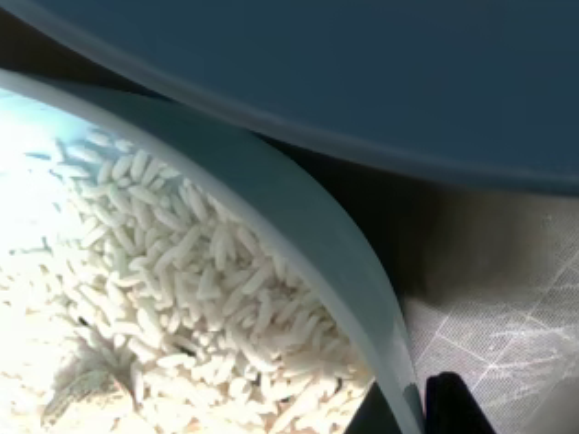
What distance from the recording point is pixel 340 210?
10.5 centimetres

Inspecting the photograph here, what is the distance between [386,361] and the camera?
0.251 ft

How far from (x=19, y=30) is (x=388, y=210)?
0.071 meters

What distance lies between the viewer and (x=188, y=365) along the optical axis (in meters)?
0.101

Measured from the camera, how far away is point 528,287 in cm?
10.3

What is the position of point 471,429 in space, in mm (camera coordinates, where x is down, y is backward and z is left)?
(26, -70, -22)

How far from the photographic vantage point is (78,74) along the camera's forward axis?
113 mm

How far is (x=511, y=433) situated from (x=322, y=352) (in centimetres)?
4.8

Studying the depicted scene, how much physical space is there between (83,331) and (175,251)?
2.2cm

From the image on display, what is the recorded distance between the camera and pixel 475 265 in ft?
0.343

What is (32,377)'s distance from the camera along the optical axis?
11.2 cm

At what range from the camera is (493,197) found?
0.100 m

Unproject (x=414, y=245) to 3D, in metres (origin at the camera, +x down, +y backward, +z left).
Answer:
(0.005, -0.106, -0.023)

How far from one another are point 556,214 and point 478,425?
0.043 meters
